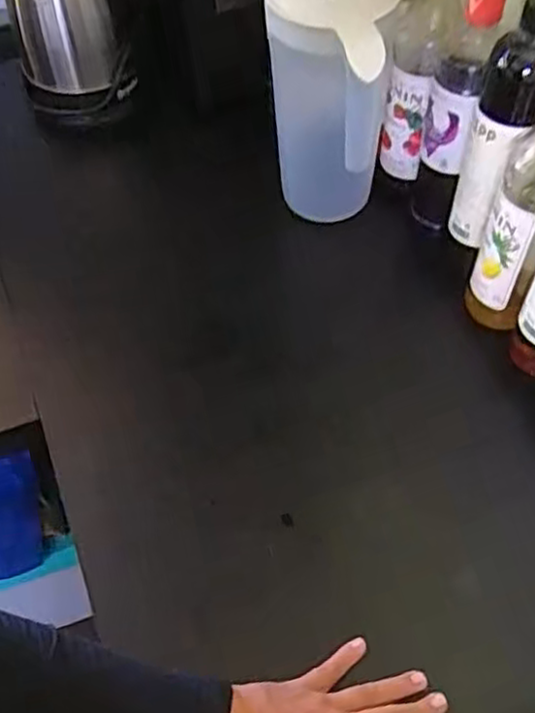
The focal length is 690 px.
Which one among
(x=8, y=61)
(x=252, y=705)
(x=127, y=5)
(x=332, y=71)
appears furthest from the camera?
(x=8, y=61)

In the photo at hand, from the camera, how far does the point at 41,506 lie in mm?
1065

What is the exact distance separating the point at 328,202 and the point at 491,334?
245mm

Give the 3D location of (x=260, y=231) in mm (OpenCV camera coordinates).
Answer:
(-8, -151, 877)

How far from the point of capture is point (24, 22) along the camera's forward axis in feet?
2.936

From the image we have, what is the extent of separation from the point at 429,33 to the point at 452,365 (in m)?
0.326

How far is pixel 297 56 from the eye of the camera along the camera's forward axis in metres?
0.683

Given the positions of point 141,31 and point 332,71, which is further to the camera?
point 141,31

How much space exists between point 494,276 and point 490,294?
0.022 m

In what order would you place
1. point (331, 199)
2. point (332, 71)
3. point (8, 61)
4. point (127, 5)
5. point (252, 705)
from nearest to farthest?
point (252, 705) < point (332, 71) < point (331, 199) < point (127, 5) < point (8, 61)

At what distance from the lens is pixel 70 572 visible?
42.71 inches

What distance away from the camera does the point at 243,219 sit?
0.908 m

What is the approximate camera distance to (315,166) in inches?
31.05

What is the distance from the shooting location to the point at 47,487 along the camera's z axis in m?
1.049

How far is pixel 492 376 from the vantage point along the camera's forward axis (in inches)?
27.55

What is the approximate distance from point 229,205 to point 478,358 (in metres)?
0.397

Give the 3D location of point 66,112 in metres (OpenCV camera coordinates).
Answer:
(-0.261, -0.314, 0.950)

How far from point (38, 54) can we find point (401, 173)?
47.6 centimetres

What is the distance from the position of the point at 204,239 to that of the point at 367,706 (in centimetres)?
59.1

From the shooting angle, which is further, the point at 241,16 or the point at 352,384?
the point at 241,16

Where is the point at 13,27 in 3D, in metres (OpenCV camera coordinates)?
(-0.357, -0.458, 1.038)

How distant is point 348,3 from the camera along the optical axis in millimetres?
622
